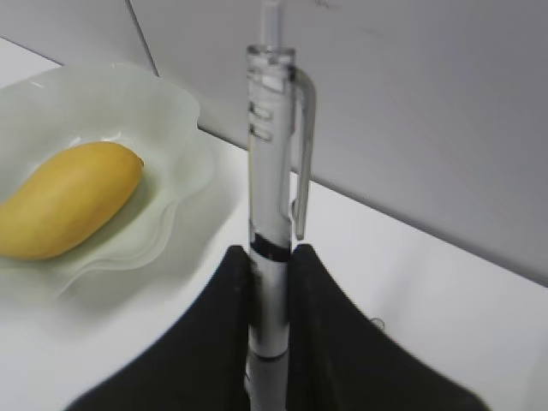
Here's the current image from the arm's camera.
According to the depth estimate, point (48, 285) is 286 mm from the camera.
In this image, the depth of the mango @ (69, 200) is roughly 298 mm.
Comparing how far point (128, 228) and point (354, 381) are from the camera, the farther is point (128, 228).
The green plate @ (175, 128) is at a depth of 356 mm.
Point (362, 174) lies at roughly 316 mm from the camera.
